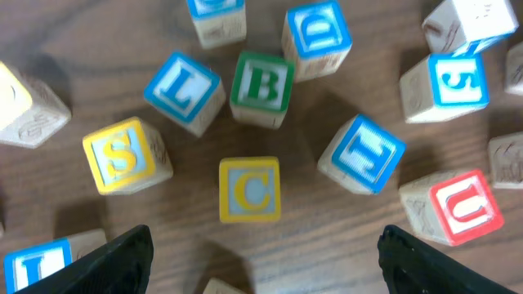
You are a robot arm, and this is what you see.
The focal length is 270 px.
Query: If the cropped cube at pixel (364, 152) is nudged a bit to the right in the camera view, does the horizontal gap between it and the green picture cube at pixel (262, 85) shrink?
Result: no
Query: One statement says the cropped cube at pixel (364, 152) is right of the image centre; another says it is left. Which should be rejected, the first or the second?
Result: the second
